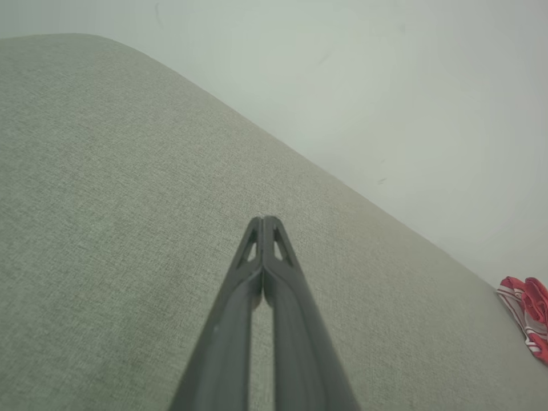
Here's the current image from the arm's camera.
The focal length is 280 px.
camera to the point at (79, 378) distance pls 12.8 cm
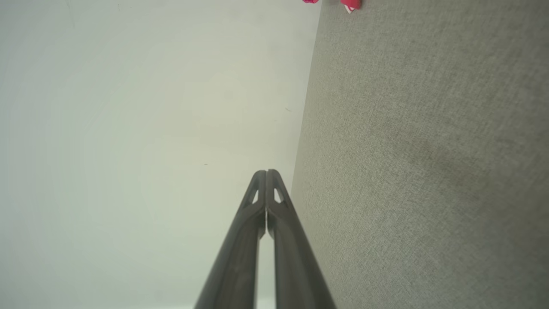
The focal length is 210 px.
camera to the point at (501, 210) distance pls 9.9 cm
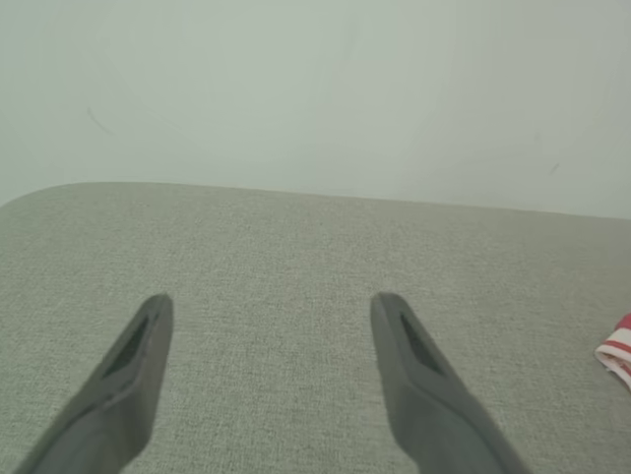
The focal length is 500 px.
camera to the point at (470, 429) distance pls 7.5 cm
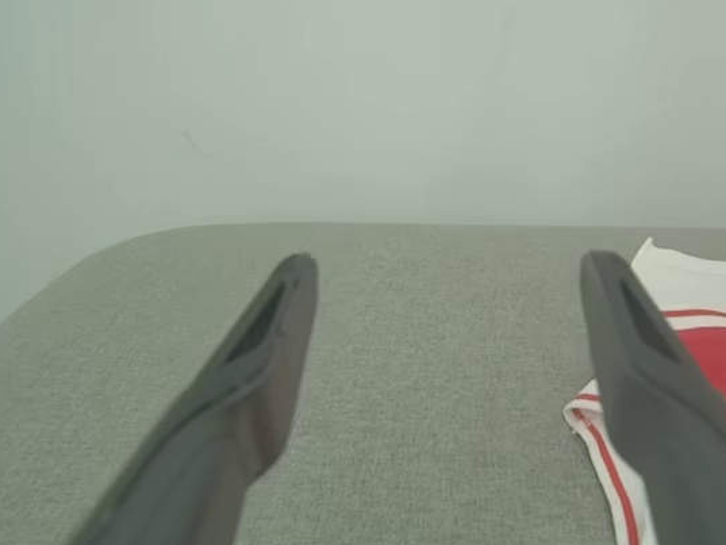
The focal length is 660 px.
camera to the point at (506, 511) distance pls 26.0 cm
